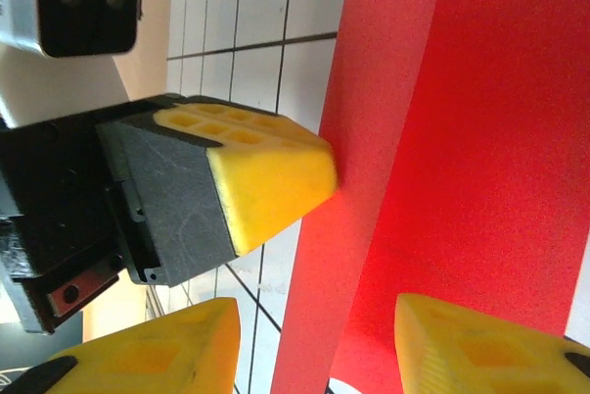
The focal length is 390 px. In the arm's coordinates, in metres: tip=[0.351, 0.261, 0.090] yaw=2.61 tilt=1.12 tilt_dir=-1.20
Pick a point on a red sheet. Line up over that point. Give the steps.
Red sheet: at (481, 227)
Where the gripper would land: (503, 284)
Offset right in the image ≈ -0.007 m
Offset up in the image ≈ 0.019 m
Image right, in the arm's axes = (cos(yaw), sin(yaw)) = (cos(2.61), sin(2.61)) = (-0.862, 0.507)
Image up, in the arm's axes = (-sin(yaw), cos(yaw)) = (-0.507, -0.862)
Move = offset right × image right + offset up × image up = -0.007 × (-0.862, 0.507) + 0.019 × (-0.507, -0.862) = (-0.004, -0.020) m
Target = tip + move = (0.351, 0.261) + (-0.004, -0.020) = (0.347, 0.241) m
Length of the move = √((-0.004)² + (-0.020)²) = 0.02040 m
Lined up already (within 0.02 m)? 0.02040 ≥ 0.02, so no
